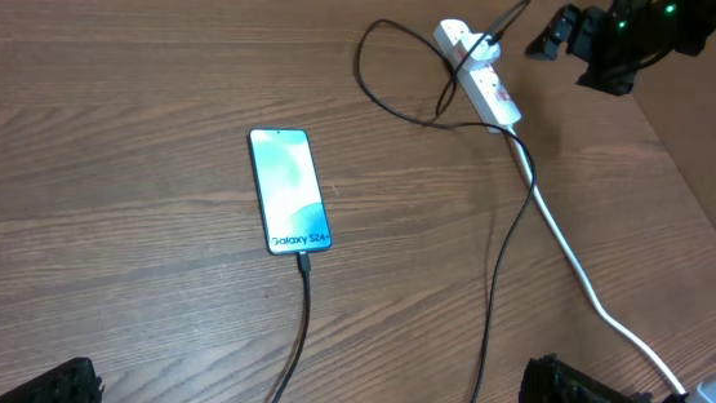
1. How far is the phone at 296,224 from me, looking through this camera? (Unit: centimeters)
Approximately 47.6 cm.
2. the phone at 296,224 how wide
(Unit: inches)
Approximately 2.9 in.
